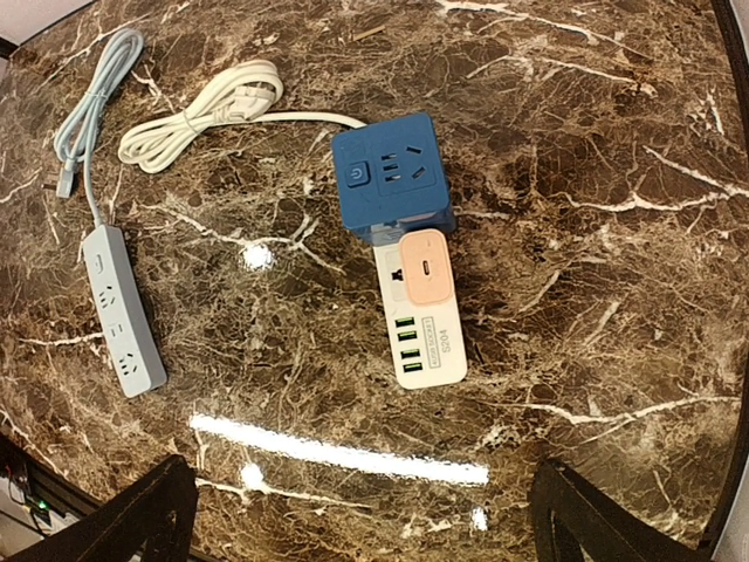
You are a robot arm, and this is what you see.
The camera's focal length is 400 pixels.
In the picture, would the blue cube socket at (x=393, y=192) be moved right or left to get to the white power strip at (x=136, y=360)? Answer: Left
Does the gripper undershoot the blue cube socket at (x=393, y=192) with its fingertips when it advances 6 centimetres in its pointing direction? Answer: Yep
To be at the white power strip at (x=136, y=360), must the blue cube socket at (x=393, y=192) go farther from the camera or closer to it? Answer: Farther
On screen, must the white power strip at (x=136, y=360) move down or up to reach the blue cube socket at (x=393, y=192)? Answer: Up
